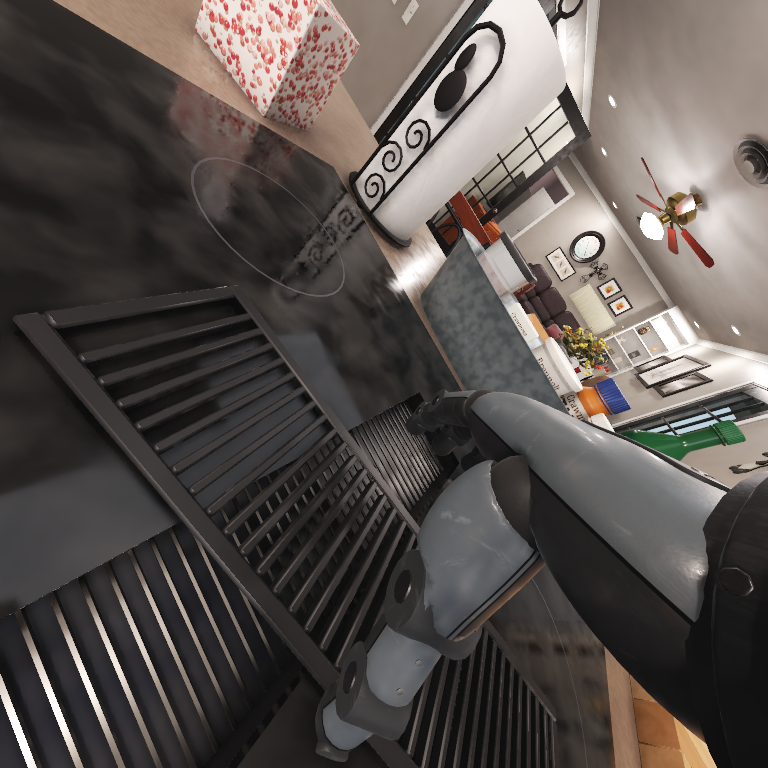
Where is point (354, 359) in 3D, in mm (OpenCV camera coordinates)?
(-28, -23, 278)

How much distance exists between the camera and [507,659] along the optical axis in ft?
0.800

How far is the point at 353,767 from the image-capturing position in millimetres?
137

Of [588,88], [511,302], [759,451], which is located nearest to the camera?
[511,302]

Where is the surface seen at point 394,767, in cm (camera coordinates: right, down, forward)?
(0.5, 18.7, 14.3)

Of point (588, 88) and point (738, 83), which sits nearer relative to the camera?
point (738, 83)

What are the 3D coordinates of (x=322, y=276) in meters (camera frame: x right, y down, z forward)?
(-0.063, -0.111, 0.303)

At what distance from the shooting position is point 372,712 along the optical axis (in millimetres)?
86

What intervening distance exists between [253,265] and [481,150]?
0.379m

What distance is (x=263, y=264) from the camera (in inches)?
9.74

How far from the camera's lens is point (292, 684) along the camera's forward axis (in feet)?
0.453

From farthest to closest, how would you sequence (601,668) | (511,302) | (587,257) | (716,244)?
(587,257) > (716,244) > (511,302) > (601,668)

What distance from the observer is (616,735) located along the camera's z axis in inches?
12.74

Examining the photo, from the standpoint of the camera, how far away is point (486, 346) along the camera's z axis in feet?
1.391

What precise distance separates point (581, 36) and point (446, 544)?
4.788 meters

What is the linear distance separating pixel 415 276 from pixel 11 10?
45.3cm

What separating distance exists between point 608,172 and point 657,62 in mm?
2748

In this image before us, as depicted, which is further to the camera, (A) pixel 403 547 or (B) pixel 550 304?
(B) pixel 550 304

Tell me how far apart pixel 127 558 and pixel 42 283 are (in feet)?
0.431

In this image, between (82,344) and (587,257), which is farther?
(587,257)

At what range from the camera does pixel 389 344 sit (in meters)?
0.338

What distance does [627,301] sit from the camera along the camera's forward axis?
5.729 m

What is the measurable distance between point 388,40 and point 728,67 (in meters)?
2.163
